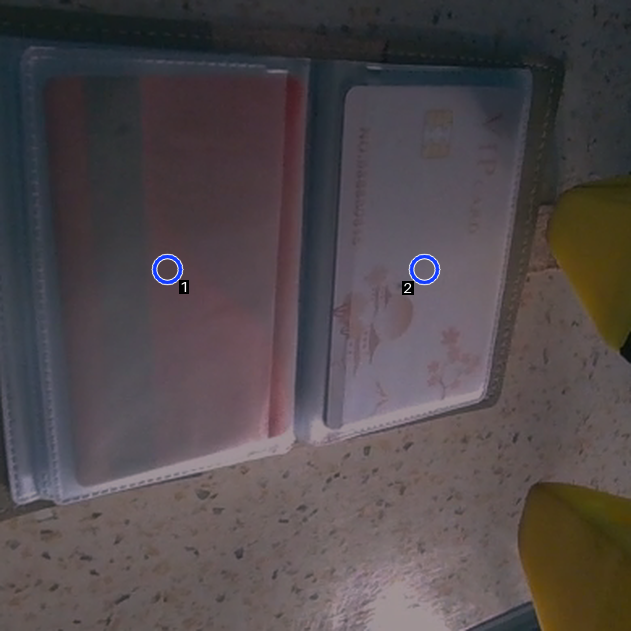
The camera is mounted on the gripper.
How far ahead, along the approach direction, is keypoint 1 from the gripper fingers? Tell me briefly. 50 millimeters from the fingertips.
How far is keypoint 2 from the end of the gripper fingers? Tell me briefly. Around 90 millimeters, I'd say.
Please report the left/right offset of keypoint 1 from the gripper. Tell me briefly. 18 millimeters to the left, more or less.
